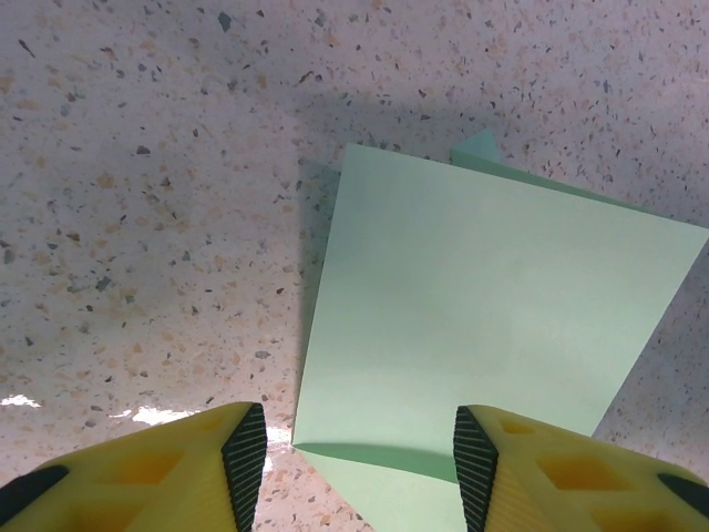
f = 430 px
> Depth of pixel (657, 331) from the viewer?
22.8 cm
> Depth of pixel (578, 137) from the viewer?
17.7 cm
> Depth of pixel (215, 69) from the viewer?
11.3 cm
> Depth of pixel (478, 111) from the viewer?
15.3 cm
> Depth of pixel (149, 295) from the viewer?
11.4 cm
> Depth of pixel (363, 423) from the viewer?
14.1 cm
